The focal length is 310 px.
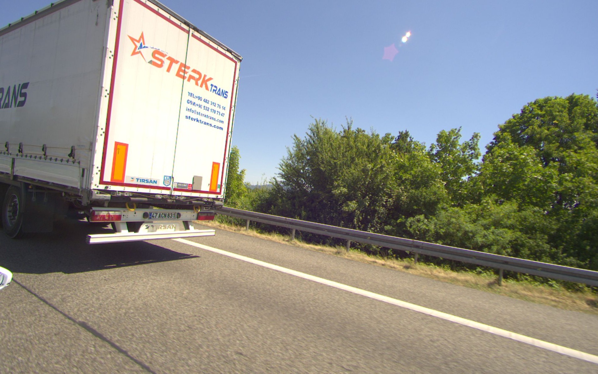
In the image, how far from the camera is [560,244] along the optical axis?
376 inches

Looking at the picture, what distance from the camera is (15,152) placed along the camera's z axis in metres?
5.60

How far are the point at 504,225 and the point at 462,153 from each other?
5135 mm

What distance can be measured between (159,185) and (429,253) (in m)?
6.72

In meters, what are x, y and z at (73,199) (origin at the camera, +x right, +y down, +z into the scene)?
(-3.75, 0.07, 5.07)

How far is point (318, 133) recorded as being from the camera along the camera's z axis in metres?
12.7

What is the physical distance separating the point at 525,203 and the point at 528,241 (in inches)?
157

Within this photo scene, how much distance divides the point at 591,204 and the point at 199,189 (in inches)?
468

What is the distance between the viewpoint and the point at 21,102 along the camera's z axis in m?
5.61

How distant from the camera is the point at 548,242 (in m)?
9.66

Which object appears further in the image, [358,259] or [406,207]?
[406,207]

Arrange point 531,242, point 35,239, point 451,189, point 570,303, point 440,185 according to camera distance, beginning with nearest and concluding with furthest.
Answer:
point 35,239
point 570,303
point 531,242
point 440,185
point 451,189

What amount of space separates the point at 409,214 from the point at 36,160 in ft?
36.0

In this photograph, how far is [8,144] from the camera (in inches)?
224

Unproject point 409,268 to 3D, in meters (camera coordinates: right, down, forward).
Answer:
(2.96, 1.90, 8.32)

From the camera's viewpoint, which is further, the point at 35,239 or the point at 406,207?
the point at 406,207

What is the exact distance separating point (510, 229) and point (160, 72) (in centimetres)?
1039

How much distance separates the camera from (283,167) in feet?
52.1

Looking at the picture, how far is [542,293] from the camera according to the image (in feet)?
24.2

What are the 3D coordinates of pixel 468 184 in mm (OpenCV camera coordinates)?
(7348, -447, 13416)

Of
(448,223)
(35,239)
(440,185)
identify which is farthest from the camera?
(440,185)

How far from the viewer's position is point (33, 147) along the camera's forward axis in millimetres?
5205

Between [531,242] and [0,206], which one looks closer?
[0,206]
